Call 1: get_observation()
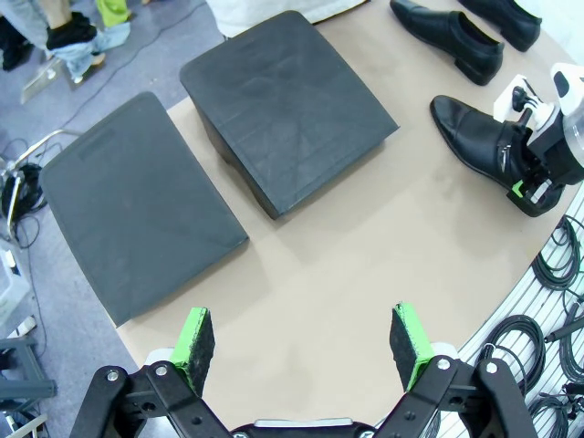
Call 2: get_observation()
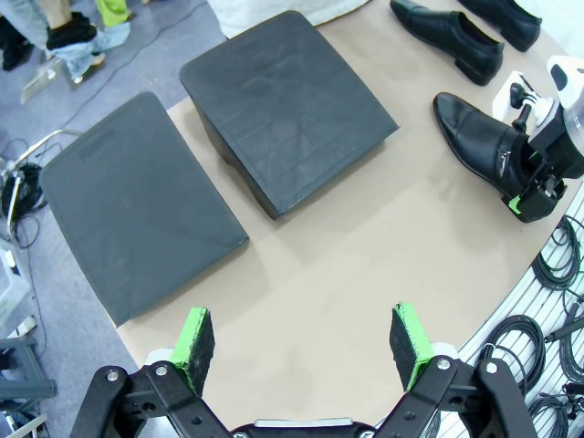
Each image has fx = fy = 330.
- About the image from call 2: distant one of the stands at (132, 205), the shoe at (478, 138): the shoe
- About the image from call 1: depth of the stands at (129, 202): 38.8 cm
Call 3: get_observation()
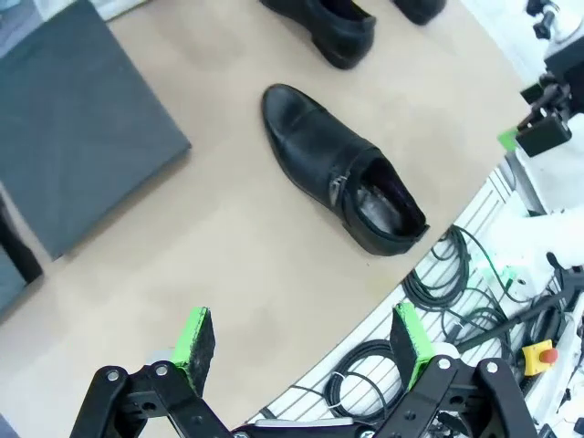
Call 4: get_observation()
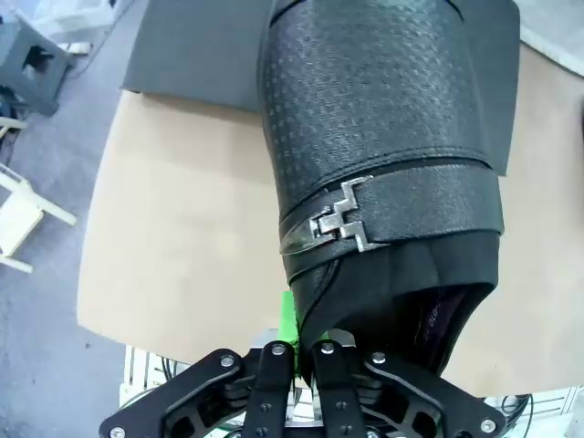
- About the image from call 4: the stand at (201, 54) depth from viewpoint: 32.8 cm
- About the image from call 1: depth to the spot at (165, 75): 162.0 cm
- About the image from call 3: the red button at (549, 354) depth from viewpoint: 54.1 cm
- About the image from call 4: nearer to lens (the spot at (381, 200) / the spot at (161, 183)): the spot at (381, 200)
